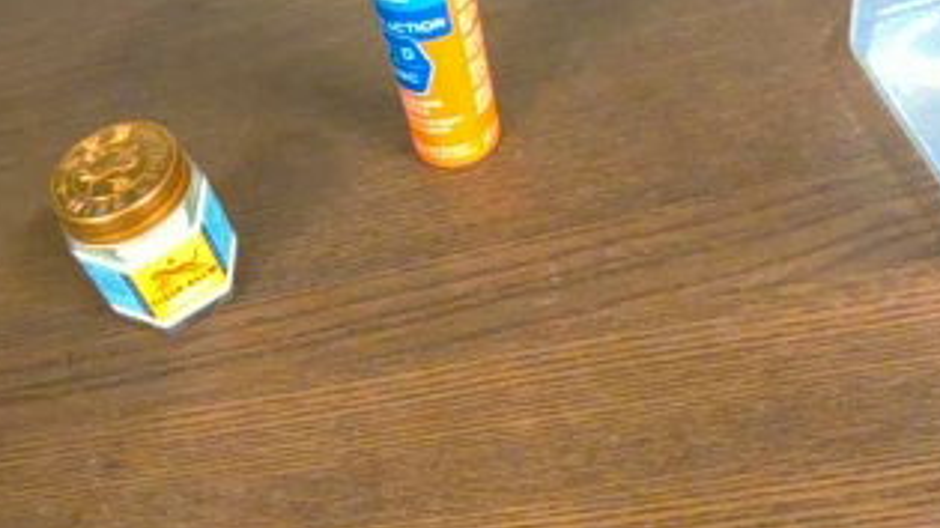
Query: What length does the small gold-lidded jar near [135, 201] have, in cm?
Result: I'd put the small gold-lidded jar near [135, 201] at 5.9 centimetres.
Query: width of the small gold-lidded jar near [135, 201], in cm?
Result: About 4.2 centimetres.
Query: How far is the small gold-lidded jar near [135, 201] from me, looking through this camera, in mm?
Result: 261 millimetres from the camera.
